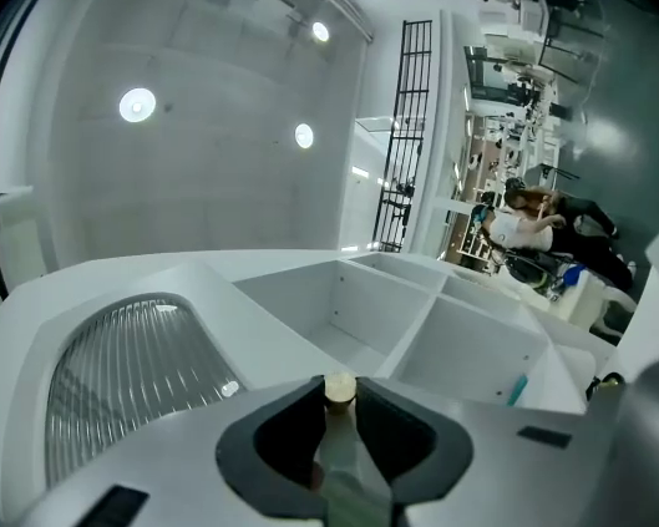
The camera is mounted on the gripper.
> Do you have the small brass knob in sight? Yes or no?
Yes.
